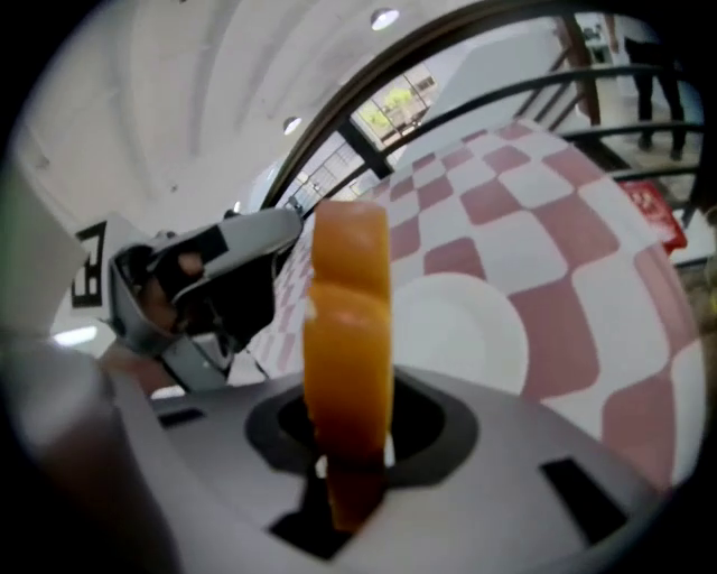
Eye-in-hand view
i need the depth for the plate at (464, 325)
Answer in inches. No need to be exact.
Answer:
I'd estimate 6in.
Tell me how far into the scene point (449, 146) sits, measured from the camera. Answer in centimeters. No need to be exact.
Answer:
Somewhere near 32cm.
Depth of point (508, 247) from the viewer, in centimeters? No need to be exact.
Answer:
Roughly 15cm from the viewpoint.
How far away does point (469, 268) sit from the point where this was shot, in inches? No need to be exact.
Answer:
It's about 7in away.
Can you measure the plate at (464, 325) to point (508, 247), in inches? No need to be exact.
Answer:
Looks like 4in.
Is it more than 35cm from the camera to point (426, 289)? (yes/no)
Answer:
No.
